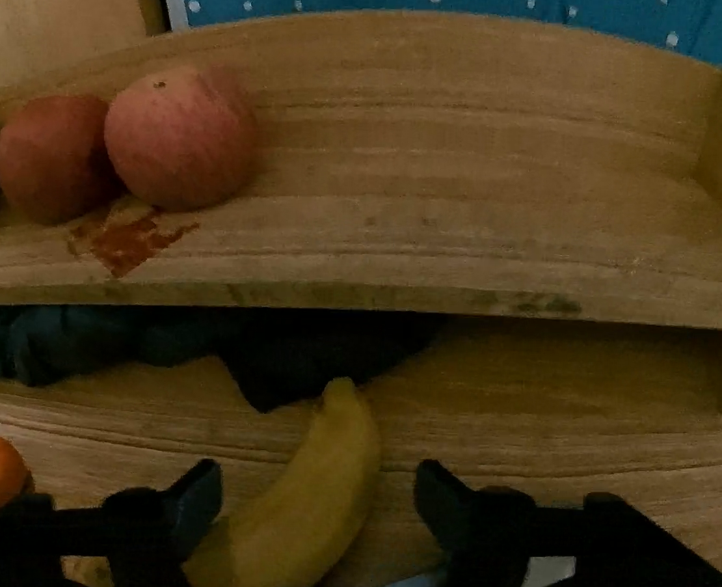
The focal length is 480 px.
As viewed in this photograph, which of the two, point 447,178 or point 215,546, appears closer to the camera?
point 215,546

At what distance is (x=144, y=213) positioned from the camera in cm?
19.3

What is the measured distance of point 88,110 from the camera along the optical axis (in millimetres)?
181

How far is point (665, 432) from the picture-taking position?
176 millimetres

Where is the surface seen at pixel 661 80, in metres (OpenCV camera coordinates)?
(0.151, -0.110, 0.190)

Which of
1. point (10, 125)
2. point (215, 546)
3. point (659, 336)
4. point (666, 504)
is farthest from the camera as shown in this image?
point (659, 336)

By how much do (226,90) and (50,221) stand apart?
0.343 ft

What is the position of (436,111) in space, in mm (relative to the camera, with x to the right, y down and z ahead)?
(37, -87, 217)

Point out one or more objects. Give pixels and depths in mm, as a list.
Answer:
- yellow banana [306,513]: 131 mm

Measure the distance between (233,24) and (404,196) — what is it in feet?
0.392

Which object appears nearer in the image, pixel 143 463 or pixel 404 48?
pixel 143 463

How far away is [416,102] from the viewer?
21.6 centimetres

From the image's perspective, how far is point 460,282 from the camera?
0.156 metres

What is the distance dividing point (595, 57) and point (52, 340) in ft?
0.925

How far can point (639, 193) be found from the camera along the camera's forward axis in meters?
0.192

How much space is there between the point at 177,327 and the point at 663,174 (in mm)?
245

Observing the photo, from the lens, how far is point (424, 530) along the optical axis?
0.504ft

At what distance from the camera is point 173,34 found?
0.665 feet
